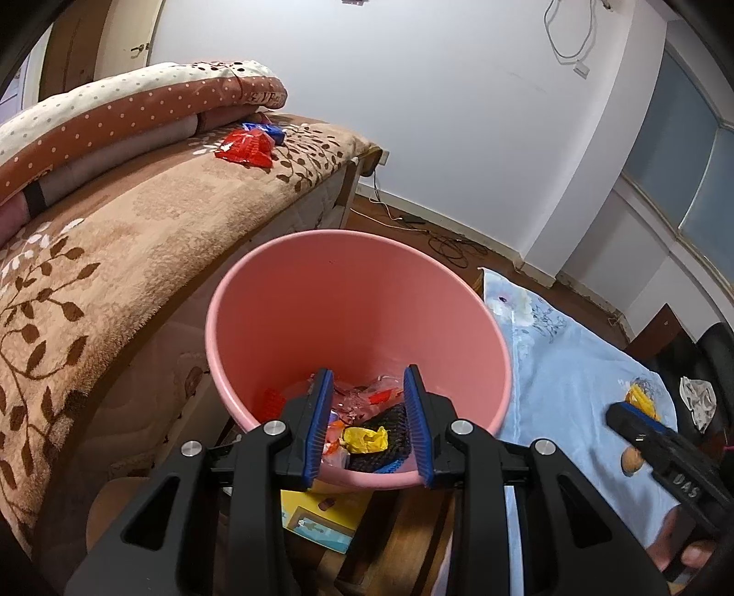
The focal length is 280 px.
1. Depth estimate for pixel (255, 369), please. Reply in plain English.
Looks like 245 millimetres.
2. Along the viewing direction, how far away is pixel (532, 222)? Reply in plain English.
It's 1491 millimetres away.
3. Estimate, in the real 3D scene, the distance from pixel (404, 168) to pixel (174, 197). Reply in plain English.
approx 1478 millimetres
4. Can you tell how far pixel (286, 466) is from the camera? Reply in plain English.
65 millimetres or so.
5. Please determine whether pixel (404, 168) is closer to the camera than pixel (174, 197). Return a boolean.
False
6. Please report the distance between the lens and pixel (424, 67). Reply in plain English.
Maybe 1095 millimetres.
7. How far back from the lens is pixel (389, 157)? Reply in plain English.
The camera is 1488 millimetres from pixel (389, 157).
